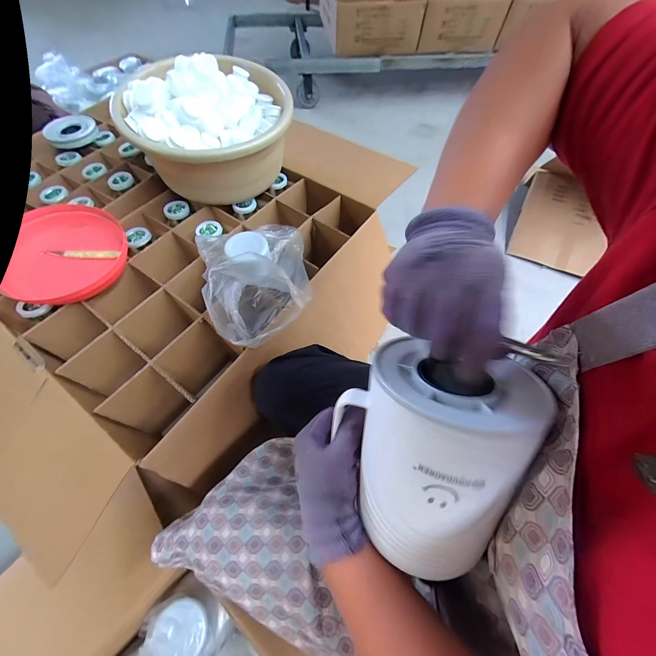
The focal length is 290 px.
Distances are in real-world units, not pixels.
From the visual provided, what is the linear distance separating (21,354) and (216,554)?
19.82 inches

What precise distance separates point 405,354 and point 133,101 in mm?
755

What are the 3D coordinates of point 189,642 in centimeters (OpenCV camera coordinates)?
(-20.9, 47.7, 43.2)

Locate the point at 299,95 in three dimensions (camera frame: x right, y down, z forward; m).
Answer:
(-0.191, -1.575, 1.932)

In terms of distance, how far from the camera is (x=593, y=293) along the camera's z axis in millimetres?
205

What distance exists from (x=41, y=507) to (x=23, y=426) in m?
0.119

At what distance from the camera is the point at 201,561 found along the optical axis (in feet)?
1.128

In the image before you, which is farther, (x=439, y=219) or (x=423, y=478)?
(x=439, y=219)

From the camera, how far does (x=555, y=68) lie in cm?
21.6

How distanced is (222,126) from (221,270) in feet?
1.184

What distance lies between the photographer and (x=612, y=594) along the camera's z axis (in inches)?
5.48

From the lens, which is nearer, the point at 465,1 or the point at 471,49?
the point at 465,1

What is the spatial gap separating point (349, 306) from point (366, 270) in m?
0.101

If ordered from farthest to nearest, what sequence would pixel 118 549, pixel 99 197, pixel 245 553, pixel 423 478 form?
pixel 99 197, pixel 118 549, pixel 245 553, pixel 423 478

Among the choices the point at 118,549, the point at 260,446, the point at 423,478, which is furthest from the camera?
the point at 118,549

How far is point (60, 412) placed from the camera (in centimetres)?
42.6

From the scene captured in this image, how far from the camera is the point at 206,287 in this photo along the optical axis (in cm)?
51.4

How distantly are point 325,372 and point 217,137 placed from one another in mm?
579

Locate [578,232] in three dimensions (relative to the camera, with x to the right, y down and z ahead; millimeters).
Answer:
(989, -378, 1127)

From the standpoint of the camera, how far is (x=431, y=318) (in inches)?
7.38

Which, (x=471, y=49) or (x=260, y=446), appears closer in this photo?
(x=260, y=446)

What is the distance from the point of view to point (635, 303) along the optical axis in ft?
0.590

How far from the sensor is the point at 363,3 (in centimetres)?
162.7
